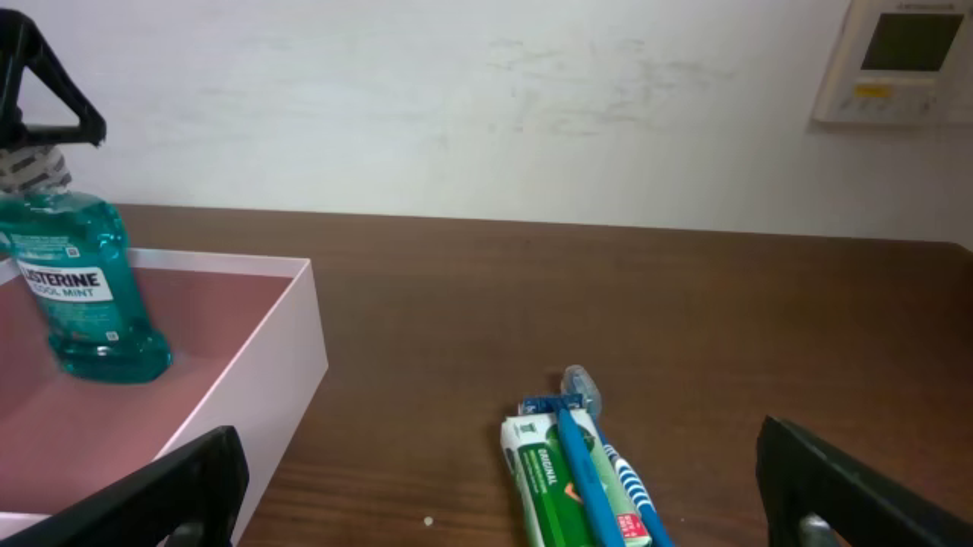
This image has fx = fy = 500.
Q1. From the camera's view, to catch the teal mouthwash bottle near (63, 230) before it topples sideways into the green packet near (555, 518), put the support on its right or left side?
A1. Right

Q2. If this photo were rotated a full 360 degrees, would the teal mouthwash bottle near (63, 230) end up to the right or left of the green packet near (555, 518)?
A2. Left

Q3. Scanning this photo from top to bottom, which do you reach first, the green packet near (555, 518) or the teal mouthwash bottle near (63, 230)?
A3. The teal mouthwash bottle

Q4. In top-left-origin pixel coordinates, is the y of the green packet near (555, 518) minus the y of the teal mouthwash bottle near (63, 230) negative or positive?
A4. Positive

